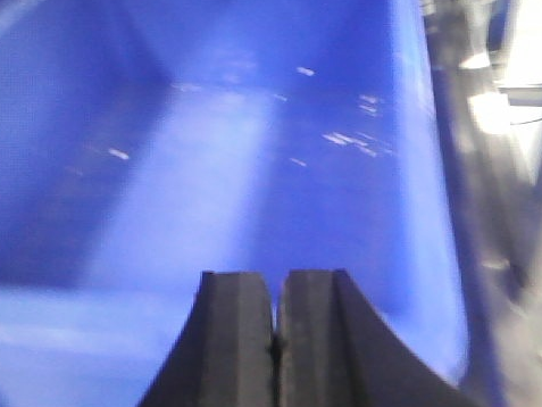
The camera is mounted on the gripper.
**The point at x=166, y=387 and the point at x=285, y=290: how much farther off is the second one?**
The point at x=285, y=290 is farther by 0.9 inches.

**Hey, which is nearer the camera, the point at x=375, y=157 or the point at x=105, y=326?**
the point at x=105, y=326

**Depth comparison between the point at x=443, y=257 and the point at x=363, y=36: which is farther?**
It would be the point at x=363, y=36.

